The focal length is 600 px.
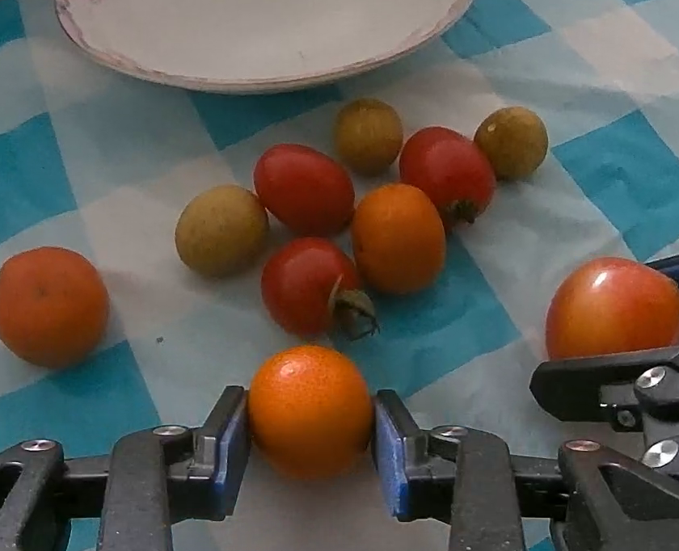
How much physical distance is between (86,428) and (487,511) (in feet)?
0.42

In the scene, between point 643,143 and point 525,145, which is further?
point 643,143

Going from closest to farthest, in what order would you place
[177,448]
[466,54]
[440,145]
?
[177,448], [440,145], [466,54]

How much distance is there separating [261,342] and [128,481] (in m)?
0.10

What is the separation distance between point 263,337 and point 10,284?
0.253ft

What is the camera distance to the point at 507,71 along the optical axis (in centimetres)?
23.9

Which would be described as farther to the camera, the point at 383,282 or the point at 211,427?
the point at 383,282

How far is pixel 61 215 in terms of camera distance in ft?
0.65

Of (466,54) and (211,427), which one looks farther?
(466,54)

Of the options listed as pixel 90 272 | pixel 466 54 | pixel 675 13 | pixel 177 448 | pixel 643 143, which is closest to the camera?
pixel 177 448

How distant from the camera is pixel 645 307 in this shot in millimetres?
148

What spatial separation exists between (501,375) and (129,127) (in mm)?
163

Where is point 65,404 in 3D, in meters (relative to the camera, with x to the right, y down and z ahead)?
(-0.082, 0.039, 0.167)

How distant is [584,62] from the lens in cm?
24.4

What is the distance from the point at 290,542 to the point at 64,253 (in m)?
0.10

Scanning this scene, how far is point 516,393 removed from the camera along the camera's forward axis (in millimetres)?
174

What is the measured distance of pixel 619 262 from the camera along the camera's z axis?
0.16 meters

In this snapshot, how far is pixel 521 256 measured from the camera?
0.646ft

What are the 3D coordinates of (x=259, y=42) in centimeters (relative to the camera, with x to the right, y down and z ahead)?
(-3.3, -9.6, 23.5)

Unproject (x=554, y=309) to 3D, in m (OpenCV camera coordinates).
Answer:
(0.061, 0.010, 0.165)

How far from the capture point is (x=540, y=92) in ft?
0.77

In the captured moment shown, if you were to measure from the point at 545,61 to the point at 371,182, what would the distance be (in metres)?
0.11

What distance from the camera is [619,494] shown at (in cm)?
8.7
